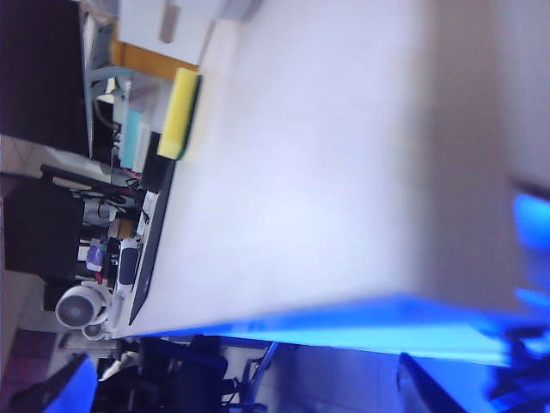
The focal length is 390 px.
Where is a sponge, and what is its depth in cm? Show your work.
Pixel: (186, 82)
Edge pixels: (168, 158), (189, 70)
Size in the image = √((189 − 168)² + (158 − 70)²) = 90 px
True size ≈ 11.6 cm
Depth = focal length × true size ÷ size in the image = 390 × 11.6 ÷ 90 = 50.3 cm
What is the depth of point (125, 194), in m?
1.476
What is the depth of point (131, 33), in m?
0.570
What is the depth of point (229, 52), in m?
0.324
